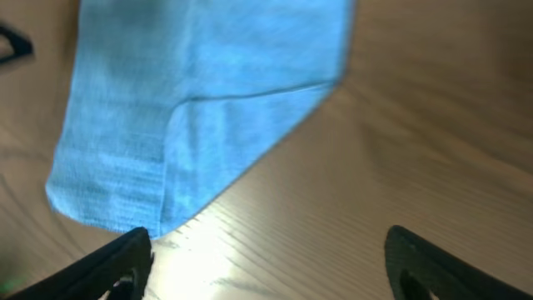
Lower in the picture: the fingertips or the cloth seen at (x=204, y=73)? The fingertips are lower in the picture.
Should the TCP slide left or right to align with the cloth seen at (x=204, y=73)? The cloth seen at (x=204, y=73)? left.
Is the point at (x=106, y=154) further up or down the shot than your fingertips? In the shot, the point at (x=106, y=154) appears further up.
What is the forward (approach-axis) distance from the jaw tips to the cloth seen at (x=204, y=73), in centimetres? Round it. Roughly 21 centimetres.
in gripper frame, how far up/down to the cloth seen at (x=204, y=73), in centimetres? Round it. Move 3 centimetres up.
